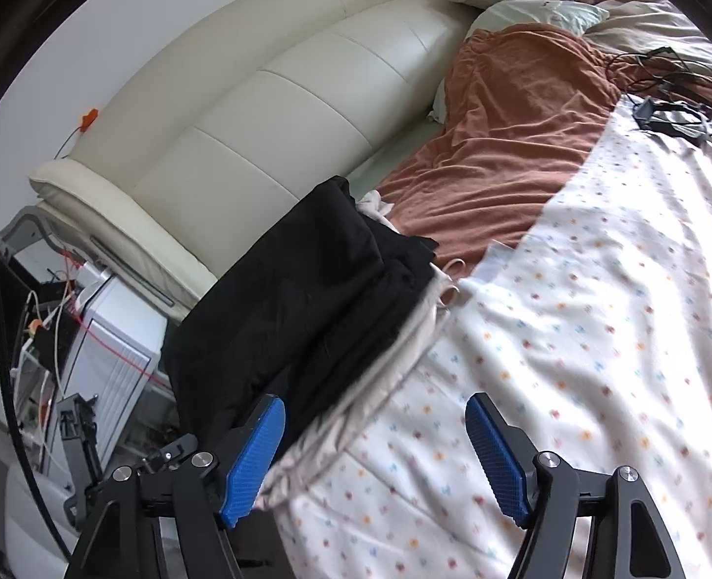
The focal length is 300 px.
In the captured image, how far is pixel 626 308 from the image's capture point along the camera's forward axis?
0.16m

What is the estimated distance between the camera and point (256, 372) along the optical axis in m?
0.26

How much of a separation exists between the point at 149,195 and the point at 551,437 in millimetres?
783

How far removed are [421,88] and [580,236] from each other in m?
0.74

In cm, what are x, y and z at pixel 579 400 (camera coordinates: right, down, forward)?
(14.4, 6.9, 14.7)

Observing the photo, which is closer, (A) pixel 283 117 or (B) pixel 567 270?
(B) pixel 567 270

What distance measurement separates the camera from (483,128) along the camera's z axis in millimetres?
471

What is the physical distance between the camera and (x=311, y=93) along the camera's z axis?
0.64 meters

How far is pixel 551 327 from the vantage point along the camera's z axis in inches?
7.65

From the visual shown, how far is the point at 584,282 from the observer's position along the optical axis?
0.650 feet

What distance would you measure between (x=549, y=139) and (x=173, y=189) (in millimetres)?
732

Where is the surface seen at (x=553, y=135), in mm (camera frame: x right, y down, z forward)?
(296, -248, 352)

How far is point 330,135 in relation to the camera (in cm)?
68.5

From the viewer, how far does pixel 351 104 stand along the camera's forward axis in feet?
2.23

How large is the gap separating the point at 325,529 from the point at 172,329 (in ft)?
1.83

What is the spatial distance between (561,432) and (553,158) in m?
0.36

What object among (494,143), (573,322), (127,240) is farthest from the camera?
(127,240)

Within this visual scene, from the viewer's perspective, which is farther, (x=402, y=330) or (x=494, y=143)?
(x=494, y=143)

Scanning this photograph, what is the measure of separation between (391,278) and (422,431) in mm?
131

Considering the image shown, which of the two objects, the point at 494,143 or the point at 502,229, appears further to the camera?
the point at 494,143

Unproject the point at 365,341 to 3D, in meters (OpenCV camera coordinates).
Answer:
(0.008, 0.044, 0.256)

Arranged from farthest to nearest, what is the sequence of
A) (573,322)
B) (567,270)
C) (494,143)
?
1. (494,143)
2. (567,270)
3. (573,322)

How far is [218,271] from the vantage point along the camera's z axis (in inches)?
26.30
